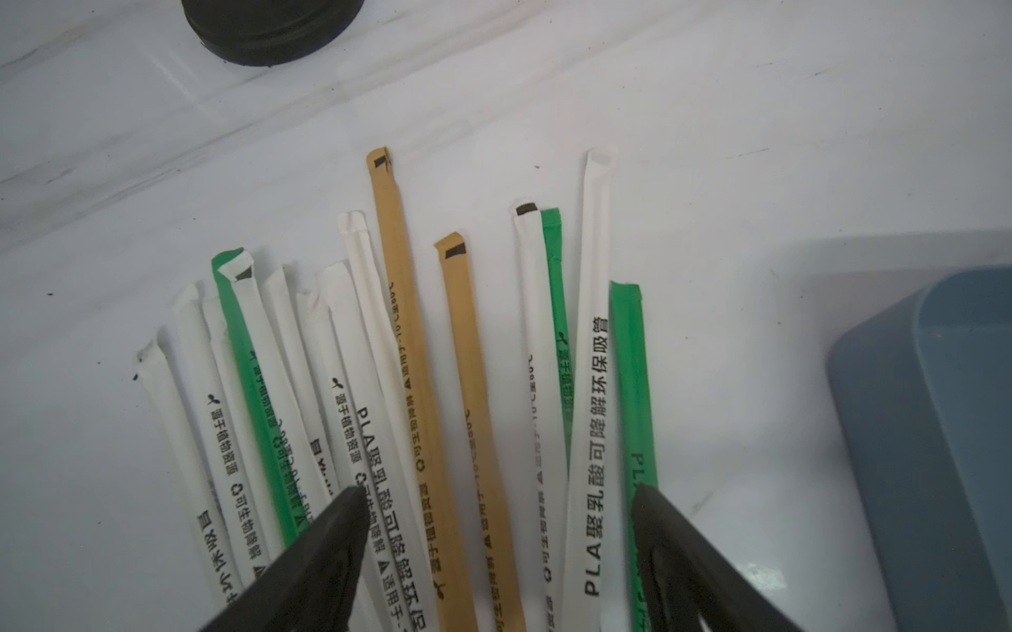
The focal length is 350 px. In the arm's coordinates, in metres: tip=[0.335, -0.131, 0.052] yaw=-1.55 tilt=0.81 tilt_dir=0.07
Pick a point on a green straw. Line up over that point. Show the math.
Green straw: at (627, 299)
Where the gripper would land: (508, 490)
Error right in the image ~ 0.052 m
Error up in the image ~ 0.070 m
Image right, in the arm's axes = (cos(yaw), sin(yaw)) = (cos(-1.55), sin(-1.55)) = (0.021, -1.000)
Image up, in the arm's axes = (-sin(yaw), cos(yaw)) = (1.000, 0.021)
Move = error right * image right + error up * image up = 0.052 * (0.021, -1.000) + 0.070 * (1.000, 0.021) = (0.071, -0.051) m
Goal = tip + move = (0.335, -0.131) + (0.071, -0.051) = (0.406, -0.182) m
Length of the move = sqrt(0.071**2 + (-0.051)**2) = 0.087 m
Lined up before the move (within 0.02 m)? 0.087 >= 0.02, so no
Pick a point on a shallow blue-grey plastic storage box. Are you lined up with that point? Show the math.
Shallow blue-grey plastic storage box: at (922, 365)
Where the gripper would land: (508, 490)
Error right in the image ~ 0.121 m
Error up in the image ~ 0.034 m
Image right, in the arm's axes = (cos(yaw), sin(yaw)) = (cos(-1.55), sin(-1.55)) = (0.021, -1.000)
Image up, in the arm's axes = (-sin(yaw), cos(yaw)) = (1.000, 0.021)
Move = error right * image right + error up * image up = 0.121 * (0.021, -1.000) + 0.034 * (1.000, 0.021) = (0.037, -0.120) m
Goal = tip + move = (0.335, -0.131) + (0.037, -0.120) = (0.372, -0.251) m
Length of the move = sqrt(0.037**2 + (-0.120)**2) = 0.126 m
Lined up (within 0.02 m)? 0.126 >= 0.02, so no
